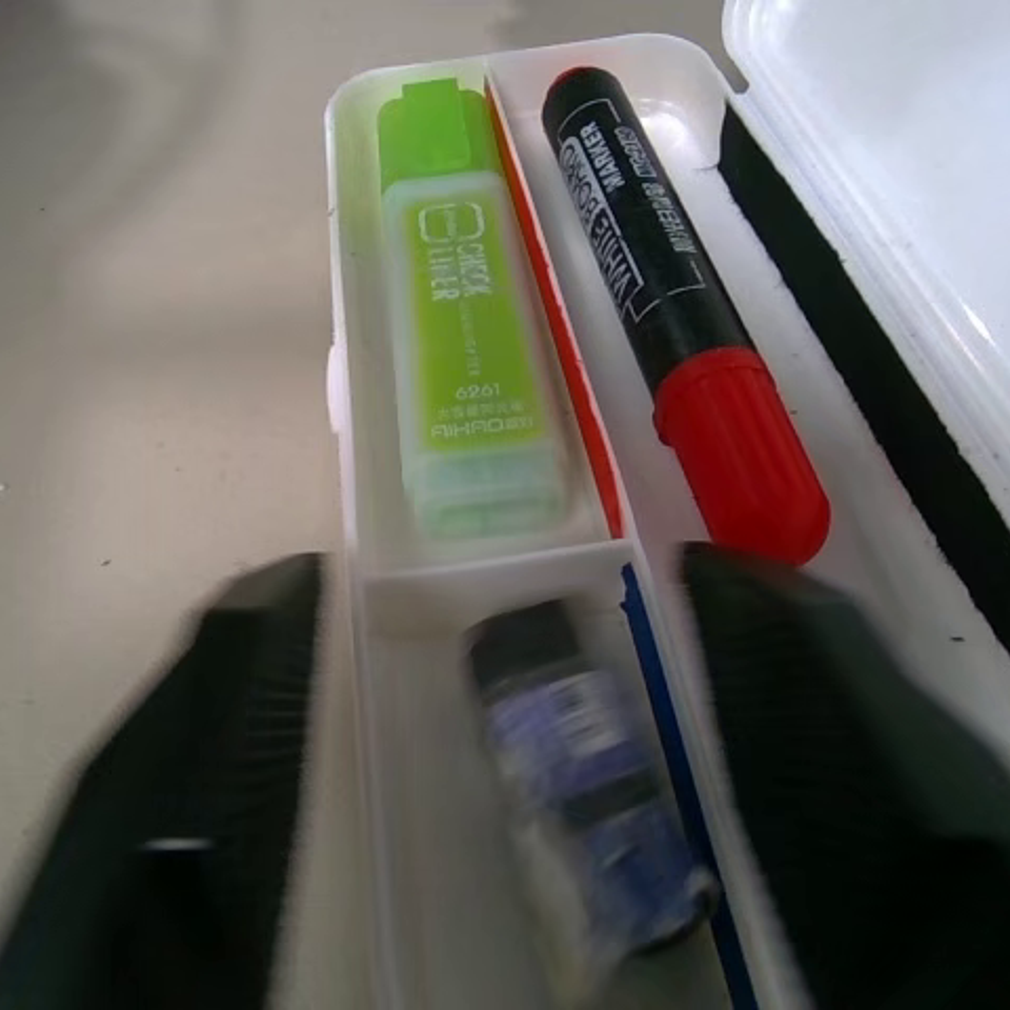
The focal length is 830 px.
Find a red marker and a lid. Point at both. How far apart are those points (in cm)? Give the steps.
Red marker: pixel (678, 304), depth ≈ 13.4 cm
Lid: pixel (956, 230), depth ≈ 12.7 cm
Difference in the image plane ≈ 4.3 cm
Depth difference = 13.4 − 12.7 = 0.7 cm
Total distance = √(difference in the image plane² + depth difference²) = √(4.3² + 0.7²) = 4.4 cm
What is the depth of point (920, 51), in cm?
13.8
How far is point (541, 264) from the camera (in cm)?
14.8
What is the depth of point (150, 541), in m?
0.145
